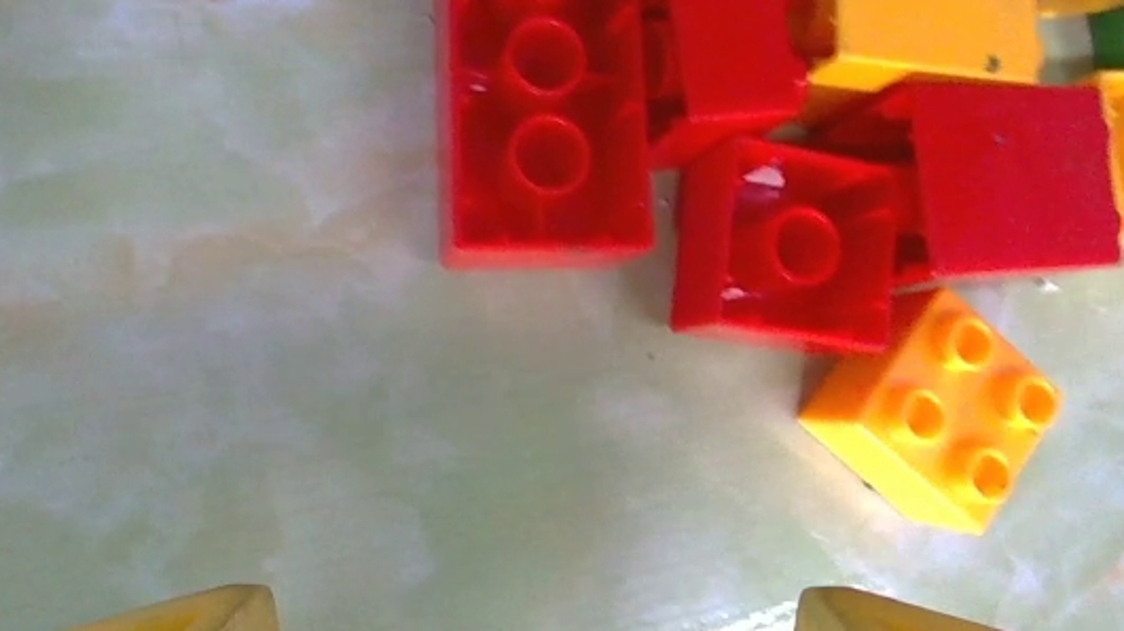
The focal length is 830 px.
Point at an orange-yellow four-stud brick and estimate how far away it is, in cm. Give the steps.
Position in the image: (932, 409)
Opposite edges: (870, 485), (1004, 339)
Span in pixels = √((1004 − 870)² + (485 − 339)²) = 198 px
Real span ≈ 3.6 cm
Depth = focal length × real span / span in pixels = 830 × 3.6 / 198 = 15.1 cm
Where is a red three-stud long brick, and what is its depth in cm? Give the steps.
Position in the image: (545, 51)
Opposite edges: (447, 62), (641, 53)
Span in pixels = √((641 − 447)² + (62 − 53)²) = 194 px
Real span ≈ 3.1 cm
Depth = focal length × real span / span in pixels = 830 × 3.1 / 194 = 13.3 cm
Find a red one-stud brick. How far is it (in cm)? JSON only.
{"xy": [790, 244], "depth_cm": 14.0}
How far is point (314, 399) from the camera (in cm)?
14.0
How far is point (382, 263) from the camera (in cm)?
14.5
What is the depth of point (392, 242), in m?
0.15
